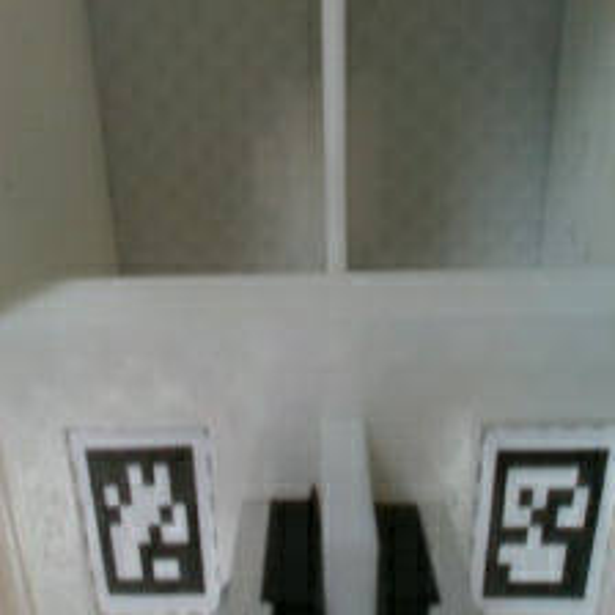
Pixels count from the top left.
Query: Tell me the distance from the viewpoint to pixel (127,586).
Result: Seen from the camera, pixel (127,586) lies at a depth of 77 mm.
Query: Which is the far one, pixel (149,426) or pixel (221,91)?
Result: Of the two, pixel (149,426) and pixel (221,91), the farther is pixel (221,91).
Query: Checking: how far is pixel (278,473) from my camera right now?
Result: The distance from the camera to pixel (278,473) comes out to 72 mm.
Query: In this picture, how far from the camera is pixel (432,575)?
Result: Relative to the camera, pixel (432,575) sits at a depth of 65 mm.
Query: Of pixel (481,199) and pixel (512,523), is the latter farther from the camera? Reply YES or NO.
Result: NO
Query: Length of the straight line joining pixel (149,426) and pixel (481,199)?
Result: The actual distance between pixel (149,426) and pixel (481,199) is close to 96 mm.
Query: what is distance between pixel (278,473) and pixel (512,523)
Result: Measured point to point, pixel (278,473) and pixel (512,523) are 40 mm apart.
